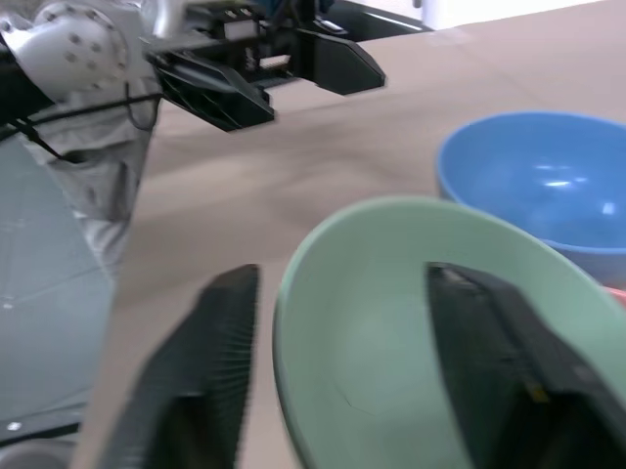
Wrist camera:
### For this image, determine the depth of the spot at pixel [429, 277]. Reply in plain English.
The photo places the spot at pixel [429, 277] at a depth of 10 centimeters.

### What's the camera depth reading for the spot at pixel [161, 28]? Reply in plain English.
The photo places the spot at pixel [161, 28] at a depth of 23 centimeters.

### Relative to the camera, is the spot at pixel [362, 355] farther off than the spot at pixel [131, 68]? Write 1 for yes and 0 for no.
0

